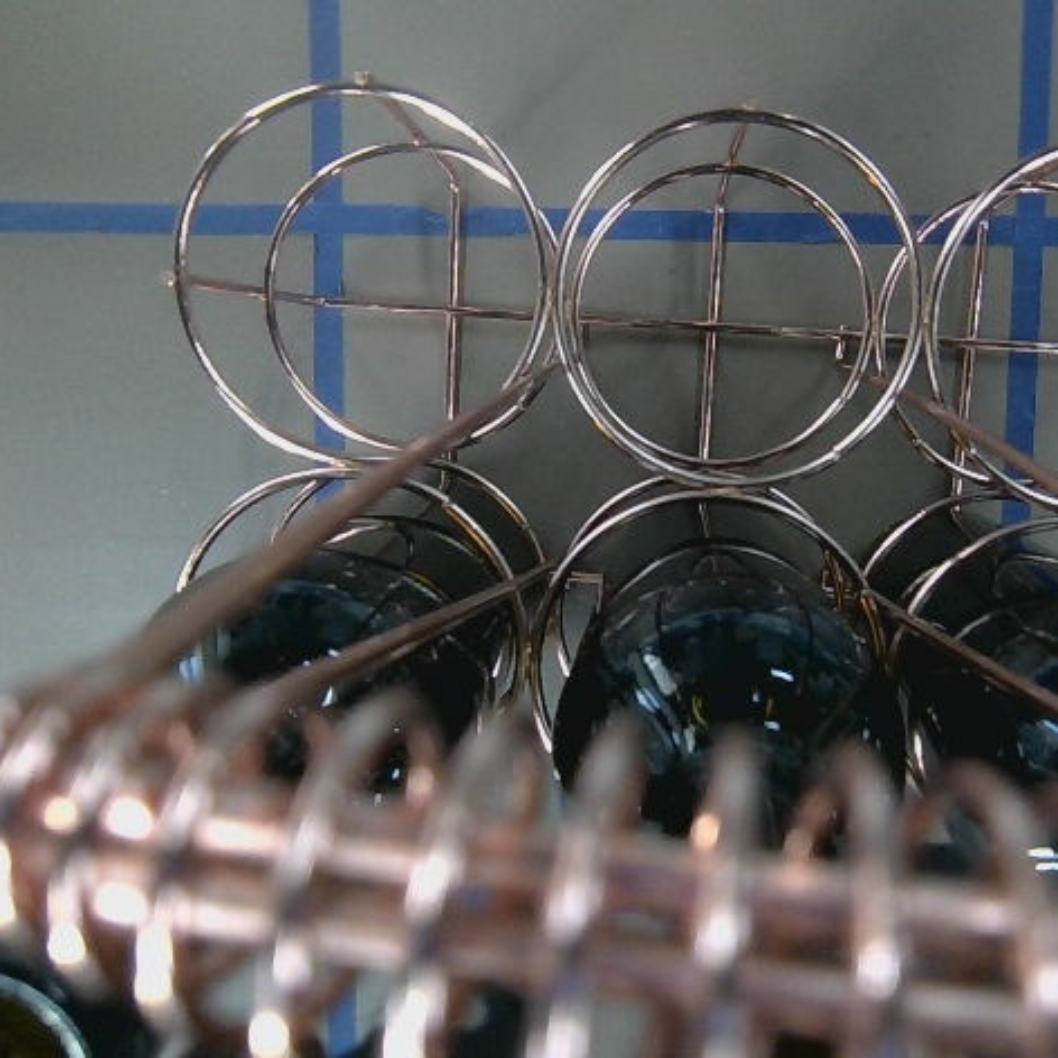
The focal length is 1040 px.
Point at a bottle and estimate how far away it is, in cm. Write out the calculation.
Position in the image: (718, 642)
Endpoints: (587, 633), (903, 777)
Size in pixels = sqrt((903 - 587)^2 + (777 - 633)^2) = 347 px
Actual size: about 6.9 cm
Depth = focal length * actual size / size in pixels = 1040 * 6.9 / 347 = 20.7 cm
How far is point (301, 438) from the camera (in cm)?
35.6
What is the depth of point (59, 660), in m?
0.36
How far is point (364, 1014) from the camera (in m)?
0.37
